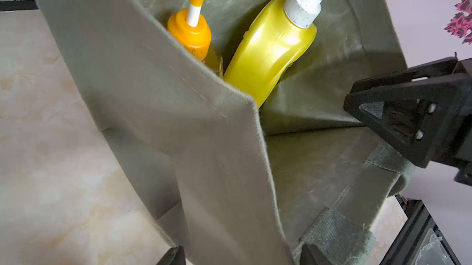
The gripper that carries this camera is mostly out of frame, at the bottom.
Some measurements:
does the gripper need to shift right to line up with the white pump -> Yes
does the gripper need to shift right to line up with the big yellow bottle at pixel column 279, row 37 -> Yes
does the gripper need to shift right to line up with the bag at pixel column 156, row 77 -> No
Project the fingertip-to-big yellow bottle at pixel column 279, row 37 vector onto the approach axis: how long is it? In centimetres, please. -> About 19 centimeters
Work out how far the white pump is from the camera's viewpoint. In centimetres, please. -> About 20 centimeters
What's the approach-axis offset to the bag from the fingertips? In centimetres, please. -> About 3 centimeters
up or down, end-effector frame, gripper line to the white pump, how far
In centimetres, please. -> 12 centimeters up
Compute the up-down displacement of the big yellow bottle at pixel column 279, row 37 from the gripper's pointing axis in the tool frame. In centimetres, please. -> 9 centimeters up
